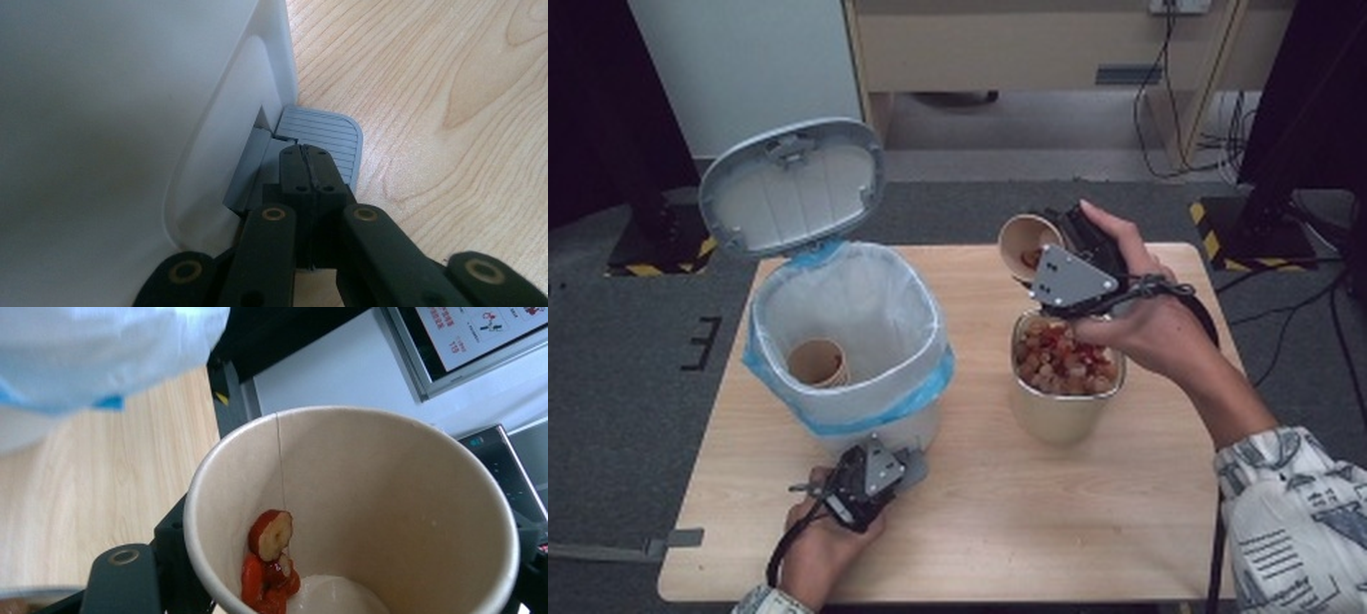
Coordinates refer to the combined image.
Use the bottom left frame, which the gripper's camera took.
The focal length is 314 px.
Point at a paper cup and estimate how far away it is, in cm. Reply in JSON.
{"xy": [353, 521], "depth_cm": 12.9}
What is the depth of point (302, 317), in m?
1.424
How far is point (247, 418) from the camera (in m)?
1.820
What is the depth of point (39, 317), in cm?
11.6
